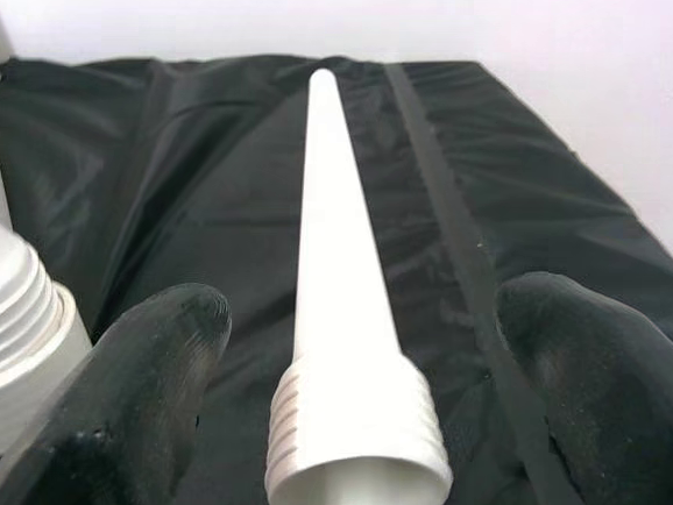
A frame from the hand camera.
[INFO] the surface at x=425, y=14 z-depth: 42.3cm
[INFO] Distance (the surface at x=255, y=338, the surface at x=425, y=14): 35.0cm
[INFO] the surface at x=209, y=85 depth (from camera): 39.1cm
